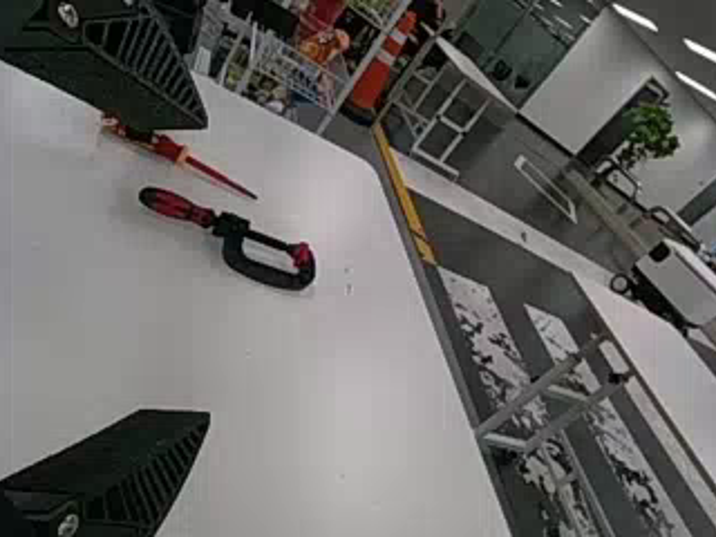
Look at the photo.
Between pixel x=171, y=343 and pixel x=690, y=198, the one that comes first in depth is pixel x=171, y=343.
Between pixel x=641, y=126 and pixel x=676, y=464, the one that comes first in depth is pixel x=676, y=464.
Between pixel x=5, y=110 and pixel x=656, y=421, the one that comes first in depth is pixel x=5, y=110.
From the viewpoint of this photo, pixel x=19, y=249 is 41 centimeters away.
The segment joining pixel x=690, y=198 and pixel x=656, y=421 has a length of 621 centimeters.
A straight line from pixel x=5, y=110 to pixel x=676, y=464 would be 322 centimeters long.
